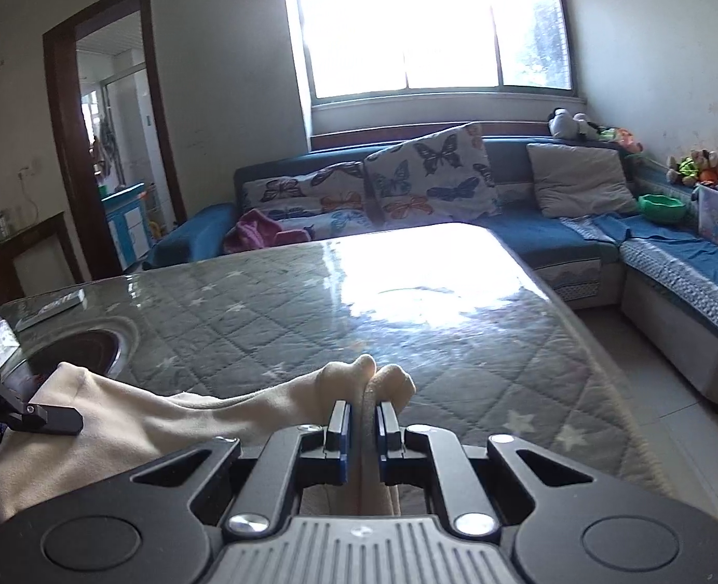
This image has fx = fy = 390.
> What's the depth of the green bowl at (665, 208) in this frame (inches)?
53.5
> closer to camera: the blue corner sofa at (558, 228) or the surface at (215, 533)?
surface at (215, 533)
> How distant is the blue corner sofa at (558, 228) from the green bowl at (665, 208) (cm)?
59.6
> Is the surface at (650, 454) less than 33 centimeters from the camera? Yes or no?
yes
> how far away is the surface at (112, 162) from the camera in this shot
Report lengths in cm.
325.0
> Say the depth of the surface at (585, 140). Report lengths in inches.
72.1
